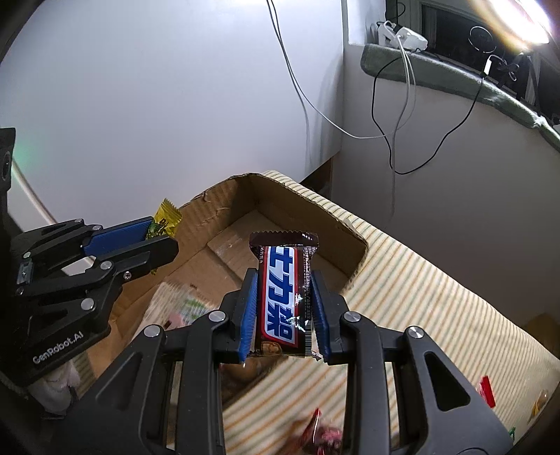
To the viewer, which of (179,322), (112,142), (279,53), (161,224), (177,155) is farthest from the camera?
(279,53)

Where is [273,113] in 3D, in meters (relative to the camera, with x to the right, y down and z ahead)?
(-0.015, -0.187, 0.341)

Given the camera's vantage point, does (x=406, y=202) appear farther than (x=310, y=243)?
Yes

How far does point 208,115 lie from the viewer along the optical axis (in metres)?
0.26

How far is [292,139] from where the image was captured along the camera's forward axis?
0.41 metres

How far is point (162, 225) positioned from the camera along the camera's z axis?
12.4 centimetres

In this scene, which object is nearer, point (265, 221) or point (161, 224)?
point (161, 224)

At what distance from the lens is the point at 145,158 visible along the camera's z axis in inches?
8.56

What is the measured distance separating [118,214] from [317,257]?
252 millimetres

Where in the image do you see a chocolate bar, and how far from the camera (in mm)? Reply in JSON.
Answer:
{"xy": [283, 294], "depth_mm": 103}

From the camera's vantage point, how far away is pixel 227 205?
250 millimetres

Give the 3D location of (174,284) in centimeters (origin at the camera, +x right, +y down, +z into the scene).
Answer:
(-10.3, 6.1, 18.3)

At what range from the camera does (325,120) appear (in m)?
0.46

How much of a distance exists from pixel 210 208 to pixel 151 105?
5.70 inches

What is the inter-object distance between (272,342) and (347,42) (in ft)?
1.85

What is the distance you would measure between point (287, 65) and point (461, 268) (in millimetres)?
693

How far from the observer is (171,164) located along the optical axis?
251 millimetres

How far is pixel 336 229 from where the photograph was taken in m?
0.18
